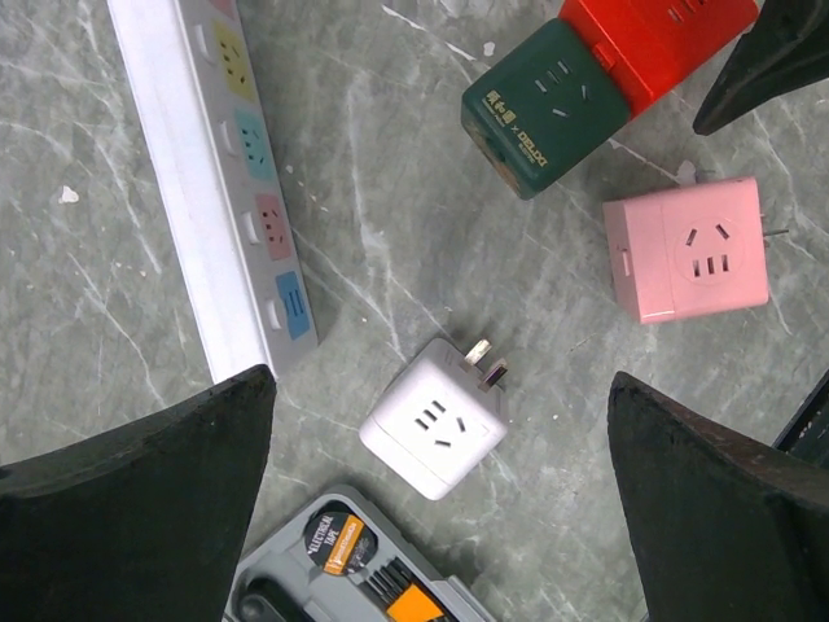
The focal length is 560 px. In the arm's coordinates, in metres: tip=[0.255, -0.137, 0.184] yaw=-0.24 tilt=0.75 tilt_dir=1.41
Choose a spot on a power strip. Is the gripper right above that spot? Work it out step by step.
Power strip: pixel (180, 35)
Spot straight below the gripper: (477, 302)
Offset right in the image ≈ -0.121 m
Offset up in the image ≈ 0.121 m
Image right, in the arm's axes = (cos(yaw), sin(yaw)) = (cos(-0.24), sin(-0.24)) = (0.971, -0.238)
Image up, in the arm's axes = (-sin(yaw), cos(yaw)) = (0.238, 0.971)
Move = offset right × image right + offset up × image up = -0.121 × (0.971, -0.238) + 0.121 × (0.238, 0.971) = (-0.089, 0.146) m
Goal = tip + move = (0.255, -0.137) + (-0.089, 0.146) = (0.166, 0.009) m
Length of the move = √((-0.089)² + 0.146²) = 0.171 m
Lined up (within 0.02 m)? 0.171 ≥ 0.02, so no
